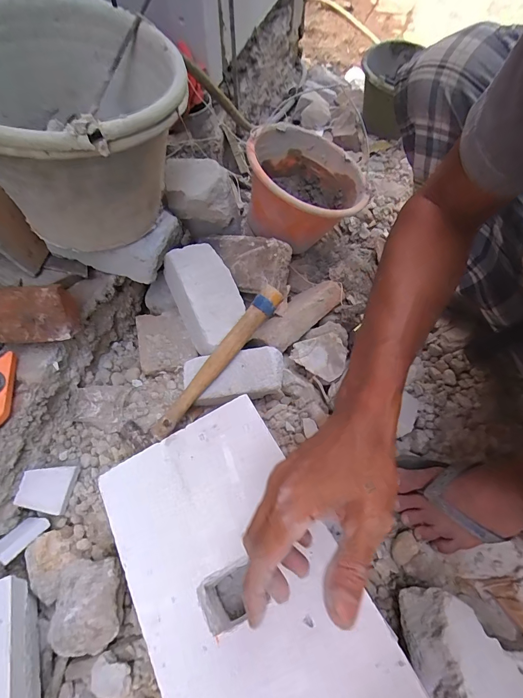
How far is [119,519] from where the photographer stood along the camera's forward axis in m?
0.394

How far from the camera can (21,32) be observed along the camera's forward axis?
0.456 metres

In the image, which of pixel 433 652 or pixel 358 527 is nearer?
pixel 358 527

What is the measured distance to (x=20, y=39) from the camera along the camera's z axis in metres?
0.453

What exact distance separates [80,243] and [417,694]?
63.7 centimetres

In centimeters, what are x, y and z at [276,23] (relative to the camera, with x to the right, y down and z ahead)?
(4.5, -100.4, 111.1)

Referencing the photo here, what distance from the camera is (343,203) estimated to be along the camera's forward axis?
768 millimetres

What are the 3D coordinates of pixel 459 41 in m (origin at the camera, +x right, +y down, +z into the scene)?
(0.199, -0.309, 0.361)

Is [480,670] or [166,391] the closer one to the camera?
[480,670]

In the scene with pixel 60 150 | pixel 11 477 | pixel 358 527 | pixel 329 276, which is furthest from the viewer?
pixel 329 276

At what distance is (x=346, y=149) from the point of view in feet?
3.683

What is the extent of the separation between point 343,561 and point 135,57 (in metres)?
0.643

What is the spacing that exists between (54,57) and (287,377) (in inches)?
22.05

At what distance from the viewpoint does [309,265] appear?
0.792 meters

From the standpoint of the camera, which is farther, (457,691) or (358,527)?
(457,691)

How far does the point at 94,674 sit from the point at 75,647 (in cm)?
5.0

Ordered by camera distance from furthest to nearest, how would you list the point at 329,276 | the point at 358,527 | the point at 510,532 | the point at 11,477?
1. the point at 329,276
2. the point at 11,477
3. the point at 510,532
4. the point at 358,527

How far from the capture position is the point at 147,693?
17.22 inches

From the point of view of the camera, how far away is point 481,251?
0.442 metres

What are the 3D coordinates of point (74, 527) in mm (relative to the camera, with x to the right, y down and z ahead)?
(-276, 263, 531)

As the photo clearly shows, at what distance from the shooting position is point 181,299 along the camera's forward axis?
2.078 ft

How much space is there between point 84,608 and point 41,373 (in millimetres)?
318

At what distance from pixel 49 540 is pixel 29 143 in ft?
1.654
